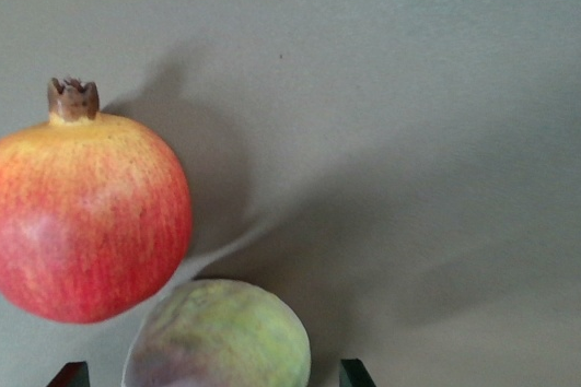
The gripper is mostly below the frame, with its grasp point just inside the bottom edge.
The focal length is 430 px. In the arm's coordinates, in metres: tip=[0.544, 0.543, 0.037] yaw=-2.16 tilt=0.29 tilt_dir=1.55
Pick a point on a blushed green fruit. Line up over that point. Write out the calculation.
Blushed green fruit: pixel (215, 379)
Where the gripper would land: (215, 368)
Offset right in the picture ≈ 0.006 m
Offset up in the picture ≈ 0.010 m, after correcting for the viewing angle (in raw pixels, the point is below the landing spot)
Picture right, in the arm's axes = (cos(yaw), sin(yaw)) = (cos(-2.16), sin(-2.16)) = (-0.556, -0.831)
Picture up, in the arm's axes = (-sin(yaw), cos(yaw)) = (0.831, -0.556)
Move = offset right × picture right + offset up × picture up = 0.006 × (-0.556, -0.831) + 0.010 × (0.831, -0.556) = (0.005, -0.011) m
Target = tip + move = (0.544, 0.543) + (0.005, -0.011) = (0.549, 0.532) m
Distance to move = √(0.005² + (-0.011)²) = 0.012 m
Lined up before the move (within 0.02 m)? 0.012 < 0.02, so yes
